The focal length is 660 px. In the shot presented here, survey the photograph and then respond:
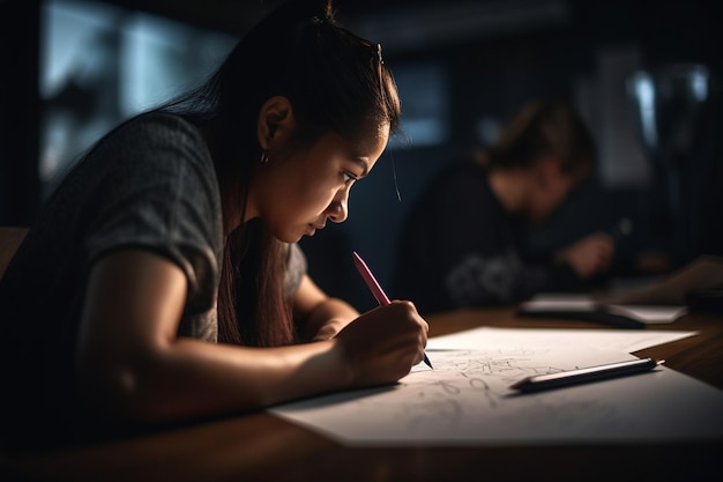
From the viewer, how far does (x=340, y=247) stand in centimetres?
207

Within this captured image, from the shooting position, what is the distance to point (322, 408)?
527 mm

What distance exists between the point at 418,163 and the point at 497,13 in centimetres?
81

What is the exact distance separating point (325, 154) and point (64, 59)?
6.56 ft

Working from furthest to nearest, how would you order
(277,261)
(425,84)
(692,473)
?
(425,84)
(277,261)
(692,473)

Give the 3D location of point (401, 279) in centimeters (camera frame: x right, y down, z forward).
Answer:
(12, 11, 196)

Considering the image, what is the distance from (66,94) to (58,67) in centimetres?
9

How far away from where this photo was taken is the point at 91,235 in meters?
0.51

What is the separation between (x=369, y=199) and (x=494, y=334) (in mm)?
2508

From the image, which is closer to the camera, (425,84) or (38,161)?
(38,161)

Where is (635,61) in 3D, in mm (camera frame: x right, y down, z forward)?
(1158, -756, 2803)

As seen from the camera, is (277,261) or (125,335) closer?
(125,335)

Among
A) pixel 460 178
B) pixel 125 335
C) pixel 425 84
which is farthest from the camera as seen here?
pixel 425 84

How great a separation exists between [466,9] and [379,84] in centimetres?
263

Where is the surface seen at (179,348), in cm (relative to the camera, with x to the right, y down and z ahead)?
(-13, 8, 47)

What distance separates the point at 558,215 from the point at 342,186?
2.34 meters

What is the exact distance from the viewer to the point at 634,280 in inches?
83.5

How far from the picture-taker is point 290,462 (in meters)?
0.41

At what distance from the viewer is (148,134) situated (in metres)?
0.58

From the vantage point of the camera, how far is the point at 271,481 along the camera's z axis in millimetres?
377

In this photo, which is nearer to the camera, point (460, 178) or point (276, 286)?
point (276, 286)

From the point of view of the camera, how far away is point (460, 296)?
5.62ft

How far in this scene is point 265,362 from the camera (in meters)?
0.52
